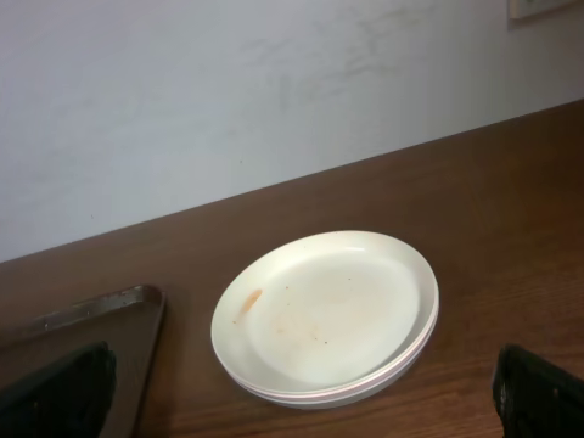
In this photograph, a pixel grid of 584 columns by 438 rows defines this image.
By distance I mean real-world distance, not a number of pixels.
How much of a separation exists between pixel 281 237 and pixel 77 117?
0.351m

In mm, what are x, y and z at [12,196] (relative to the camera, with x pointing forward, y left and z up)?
(629, 440, 36)

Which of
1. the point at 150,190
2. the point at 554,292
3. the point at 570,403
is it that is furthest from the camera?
the point at 150,190

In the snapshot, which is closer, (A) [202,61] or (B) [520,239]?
(B) [520,239]

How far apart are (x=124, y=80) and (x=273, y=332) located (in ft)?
1.368

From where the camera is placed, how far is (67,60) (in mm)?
532

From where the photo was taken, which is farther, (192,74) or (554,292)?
(192,74)

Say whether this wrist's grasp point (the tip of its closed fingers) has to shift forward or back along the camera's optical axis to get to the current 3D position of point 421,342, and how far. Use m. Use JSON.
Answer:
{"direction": "forward", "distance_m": 0.176}

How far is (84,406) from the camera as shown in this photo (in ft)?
0.276

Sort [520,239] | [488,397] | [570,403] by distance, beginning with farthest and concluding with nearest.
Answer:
[520,239] > [488,397] > [570,403]

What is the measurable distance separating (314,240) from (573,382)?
1.082 ft

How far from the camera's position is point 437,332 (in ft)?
0.978

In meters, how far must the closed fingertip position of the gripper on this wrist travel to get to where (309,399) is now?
0.182

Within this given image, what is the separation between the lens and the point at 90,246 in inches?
24.98

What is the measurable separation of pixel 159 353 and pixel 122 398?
0.049 metres

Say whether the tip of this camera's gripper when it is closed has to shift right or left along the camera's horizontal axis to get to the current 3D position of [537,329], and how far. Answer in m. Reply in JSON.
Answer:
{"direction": "right", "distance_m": 0.172}

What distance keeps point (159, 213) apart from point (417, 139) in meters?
0.428

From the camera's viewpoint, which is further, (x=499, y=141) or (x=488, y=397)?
(x=499, y=141)

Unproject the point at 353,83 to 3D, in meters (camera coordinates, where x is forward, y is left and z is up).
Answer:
(0.557, -0.087, 0.192)

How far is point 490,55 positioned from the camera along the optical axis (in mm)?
542

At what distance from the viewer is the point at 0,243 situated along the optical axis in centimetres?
67.0

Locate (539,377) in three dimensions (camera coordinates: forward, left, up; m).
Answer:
(0.076, -0.049, -0.031)

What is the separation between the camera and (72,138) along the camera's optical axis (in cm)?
58.5

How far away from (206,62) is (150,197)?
231 mm

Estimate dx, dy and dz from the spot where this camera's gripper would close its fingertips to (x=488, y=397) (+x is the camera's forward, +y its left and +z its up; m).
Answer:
(0.149, -0.121, -0.078)

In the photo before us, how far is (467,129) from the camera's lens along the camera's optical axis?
1.949 ft

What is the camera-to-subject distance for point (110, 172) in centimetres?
61.3
